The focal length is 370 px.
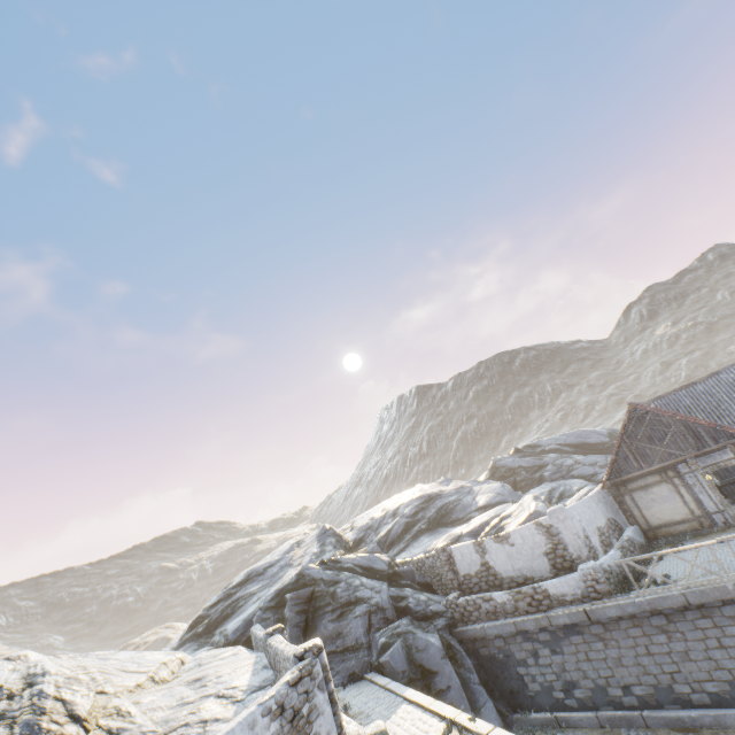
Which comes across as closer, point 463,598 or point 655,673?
point 655,673

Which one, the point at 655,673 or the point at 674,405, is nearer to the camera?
the point at 655,673

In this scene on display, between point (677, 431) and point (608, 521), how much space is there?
5.11 metres

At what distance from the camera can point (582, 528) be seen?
50.5 ft

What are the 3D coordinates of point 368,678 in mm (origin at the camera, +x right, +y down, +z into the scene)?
(23, 12303, 14555)

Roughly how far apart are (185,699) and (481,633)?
11337 millimetres

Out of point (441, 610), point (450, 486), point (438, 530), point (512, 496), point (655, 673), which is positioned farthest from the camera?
point (450, 486)

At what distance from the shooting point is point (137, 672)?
16.0m

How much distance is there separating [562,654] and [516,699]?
9.20ft

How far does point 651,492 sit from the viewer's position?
56.1 feet

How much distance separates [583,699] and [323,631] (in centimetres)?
1036

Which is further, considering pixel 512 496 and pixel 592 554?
pixel 512 496

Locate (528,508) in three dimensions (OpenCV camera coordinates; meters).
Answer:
(9.37, 8.17, 21.34)

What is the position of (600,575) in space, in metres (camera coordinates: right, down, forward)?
(8.43, 7.56, 13.33)

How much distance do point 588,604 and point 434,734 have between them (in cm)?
735

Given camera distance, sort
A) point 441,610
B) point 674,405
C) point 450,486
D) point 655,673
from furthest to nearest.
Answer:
point 450,486, point 674,405, point 441,610, point 655,673

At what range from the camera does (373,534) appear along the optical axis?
29.1 m

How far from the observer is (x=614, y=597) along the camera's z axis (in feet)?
42.9

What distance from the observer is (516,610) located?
1508cm

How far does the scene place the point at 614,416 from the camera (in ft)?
228

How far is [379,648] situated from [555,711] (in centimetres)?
667

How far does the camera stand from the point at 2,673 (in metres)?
12.2

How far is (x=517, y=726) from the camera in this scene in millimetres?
13805
